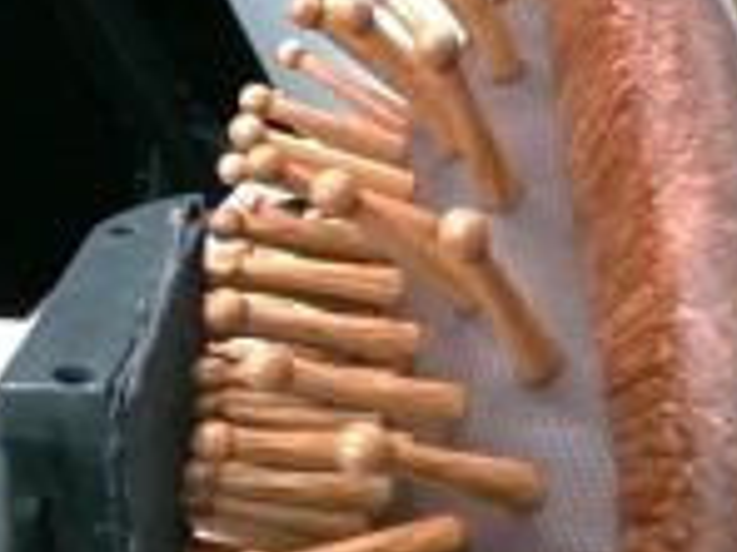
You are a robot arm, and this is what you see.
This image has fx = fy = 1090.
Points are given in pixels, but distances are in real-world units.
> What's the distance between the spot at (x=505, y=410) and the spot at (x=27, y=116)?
150 centimeters
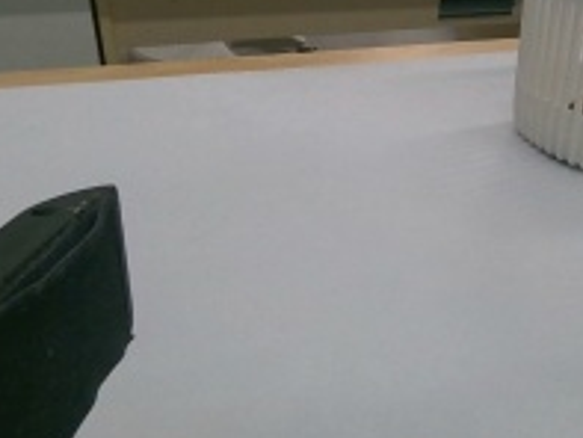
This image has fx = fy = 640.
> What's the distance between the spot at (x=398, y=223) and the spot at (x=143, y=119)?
18 centimeters
